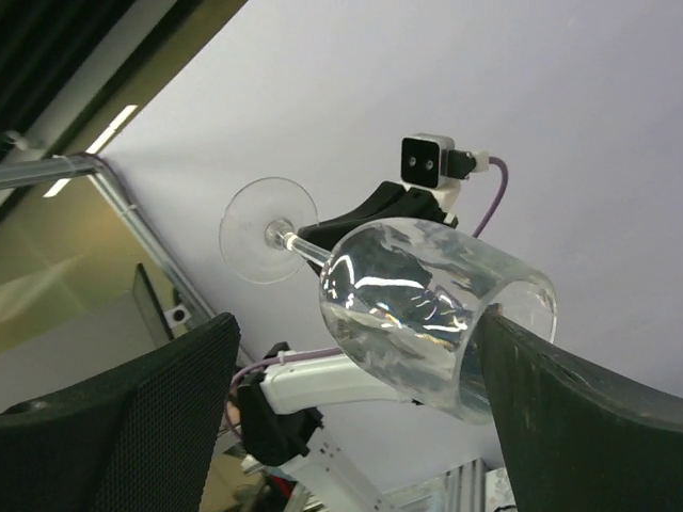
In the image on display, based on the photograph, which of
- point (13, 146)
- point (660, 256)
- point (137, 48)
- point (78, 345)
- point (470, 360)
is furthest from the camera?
point (13, 146)

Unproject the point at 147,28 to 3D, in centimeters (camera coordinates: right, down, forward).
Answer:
(-99.8, -117.6, 242.0)

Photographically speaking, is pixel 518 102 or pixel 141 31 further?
pixel 141 31

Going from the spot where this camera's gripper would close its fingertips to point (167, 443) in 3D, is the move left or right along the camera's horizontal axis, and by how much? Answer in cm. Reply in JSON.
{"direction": "left", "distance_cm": 4.1}

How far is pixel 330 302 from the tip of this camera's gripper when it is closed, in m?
0.046

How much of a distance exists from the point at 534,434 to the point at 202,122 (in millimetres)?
861

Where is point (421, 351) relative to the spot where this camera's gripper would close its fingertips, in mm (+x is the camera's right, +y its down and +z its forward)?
(22, 13, 10)

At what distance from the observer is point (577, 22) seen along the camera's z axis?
63.1 cm

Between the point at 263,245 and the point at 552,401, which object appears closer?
the point at 552,401

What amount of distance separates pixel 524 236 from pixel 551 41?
291 mm

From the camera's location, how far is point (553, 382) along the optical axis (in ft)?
0.288

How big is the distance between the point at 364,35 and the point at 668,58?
17.09 inches

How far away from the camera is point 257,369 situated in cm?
56.3

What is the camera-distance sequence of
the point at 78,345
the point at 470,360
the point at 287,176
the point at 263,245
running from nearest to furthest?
the point at 470,360, the point at 263,245, the point at 287,176, the point at 78,345

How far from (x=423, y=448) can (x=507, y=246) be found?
17.78 inches

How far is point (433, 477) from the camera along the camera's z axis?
36.64 inches

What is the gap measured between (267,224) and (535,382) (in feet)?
0.725

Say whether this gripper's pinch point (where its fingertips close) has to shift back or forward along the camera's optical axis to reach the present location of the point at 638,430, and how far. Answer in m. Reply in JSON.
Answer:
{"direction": "back", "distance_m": 0.089}

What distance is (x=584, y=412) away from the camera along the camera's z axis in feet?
0.248

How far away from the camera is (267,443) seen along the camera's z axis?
0.563 meters

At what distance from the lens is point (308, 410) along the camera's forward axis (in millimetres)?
605

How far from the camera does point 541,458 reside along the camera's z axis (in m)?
0.094

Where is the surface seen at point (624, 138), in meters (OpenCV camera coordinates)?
(0.415, -0.173, 0.655)

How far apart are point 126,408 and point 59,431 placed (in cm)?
1.7

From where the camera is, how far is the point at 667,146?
0.642m

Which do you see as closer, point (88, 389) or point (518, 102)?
point (88, 389)

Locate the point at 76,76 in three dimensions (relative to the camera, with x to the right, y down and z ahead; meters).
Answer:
(-1.462, -0.992, 2.598)
